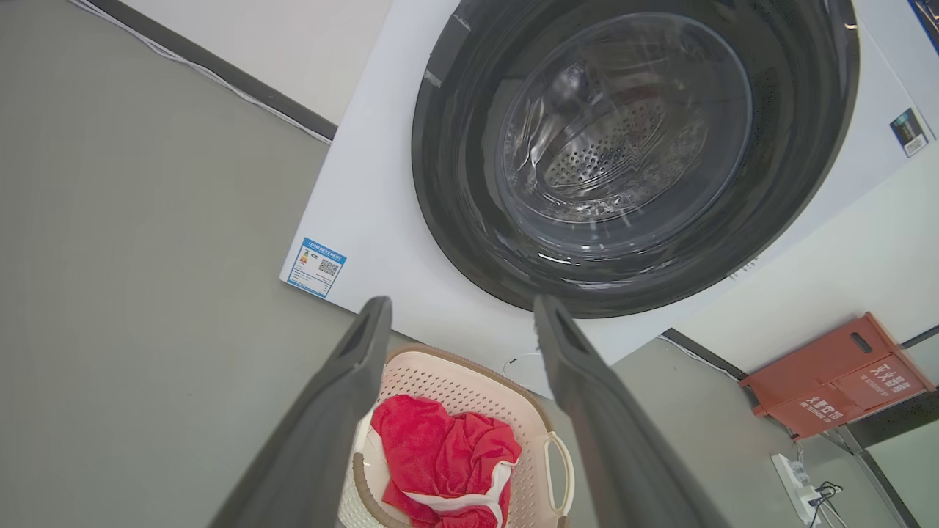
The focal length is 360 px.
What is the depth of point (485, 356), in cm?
68.5
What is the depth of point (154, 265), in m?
0.53
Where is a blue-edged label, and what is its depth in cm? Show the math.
Position in the image: (318, 265)
Endpoints: (296, 259), (335, 278)
Size in the image = sqrt((335 - 296)**2 + (278 - 259)**2) = 43 px
Physical size ~ 6.8 cm
Depth = focal length * physical size / size in the image = 360 * 6.8 / 43 = 56.9 cm
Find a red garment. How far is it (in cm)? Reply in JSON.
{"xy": [444, 449], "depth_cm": 51.6}
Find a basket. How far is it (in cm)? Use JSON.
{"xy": [428, 372], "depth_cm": 56.4}
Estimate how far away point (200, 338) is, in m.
0.50
